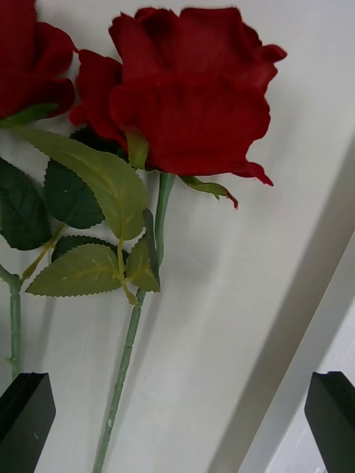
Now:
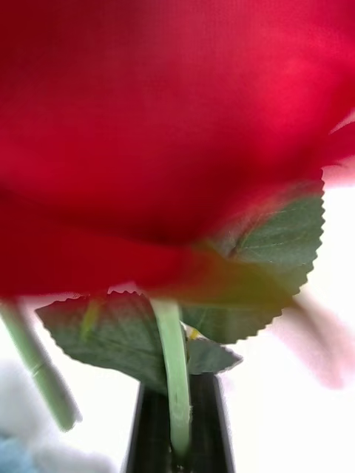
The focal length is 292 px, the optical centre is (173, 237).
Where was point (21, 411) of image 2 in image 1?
out of view
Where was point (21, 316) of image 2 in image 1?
out of view
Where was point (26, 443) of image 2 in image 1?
out of view
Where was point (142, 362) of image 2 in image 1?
out of view
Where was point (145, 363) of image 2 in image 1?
out of view
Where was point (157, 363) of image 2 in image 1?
out of view
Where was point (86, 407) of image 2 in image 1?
out of view
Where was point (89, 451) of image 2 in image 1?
out of view
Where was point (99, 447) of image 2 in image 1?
out of view
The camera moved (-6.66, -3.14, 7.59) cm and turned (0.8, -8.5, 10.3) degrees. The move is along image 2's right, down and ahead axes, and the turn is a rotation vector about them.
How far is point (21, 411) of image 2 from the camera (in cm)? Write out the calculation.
Same point in image 1: out of view, so can't triangulate
Estimated depth ≈ 13.0 cm
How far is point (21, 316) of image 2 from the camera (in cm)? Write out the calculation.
Same point in image 1: out of view, so can't triangulate
Estimated depth ≈ 11.4 cm
